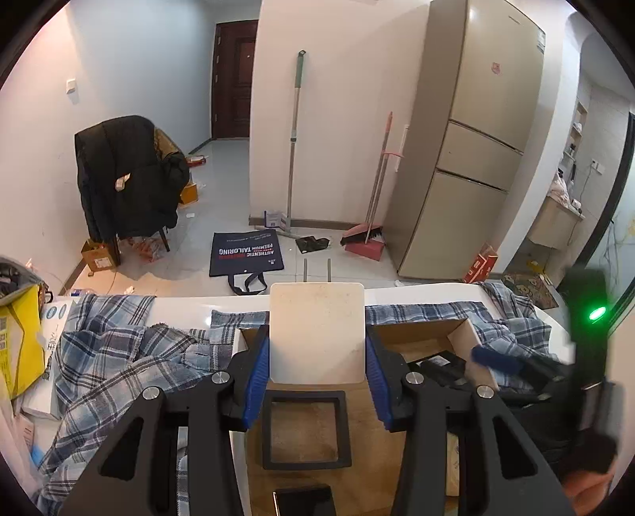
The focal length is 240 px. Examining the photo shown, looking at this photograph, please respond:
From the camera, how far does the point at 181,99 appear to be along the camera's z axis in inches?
84.46

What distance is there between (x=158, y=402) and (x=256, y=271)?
4.283 feet

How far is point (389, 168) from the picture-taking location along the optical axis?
4.602ft

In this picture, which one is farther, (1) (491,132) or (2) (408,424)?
(1) (491,132)

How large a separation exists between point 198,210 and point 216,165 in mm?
1103

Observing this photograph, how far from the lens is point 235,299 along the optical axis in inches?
10.99

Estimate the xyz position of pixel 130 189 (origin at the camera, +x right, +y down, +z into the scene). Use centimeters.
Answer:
(-88.7, -37.3, 86.4)

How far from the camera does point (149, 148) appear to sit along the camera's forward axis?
2.782 ft

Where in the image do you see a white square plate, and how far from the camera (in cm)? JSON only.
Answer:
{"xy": [317, 332], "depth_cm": 10.8}

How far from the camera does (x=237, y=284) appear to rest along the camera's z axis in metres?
1.245

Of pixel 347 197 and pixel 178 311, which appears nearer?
pixel 178 311

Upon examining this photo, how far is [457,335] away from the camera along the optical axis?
236 mm

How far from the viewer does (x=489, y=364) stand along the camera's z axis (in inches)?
6.83

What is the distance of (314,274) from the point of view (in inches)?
53.86

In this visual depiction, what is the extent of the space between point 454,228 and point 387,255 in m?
0.511

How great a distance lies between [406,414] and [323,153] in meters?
1.475

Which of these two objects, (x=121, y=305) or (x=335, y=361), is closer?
(x=335, y=361)

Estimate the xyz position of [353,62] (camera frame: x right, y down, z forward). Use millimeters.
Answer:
(199, -1125, 976)
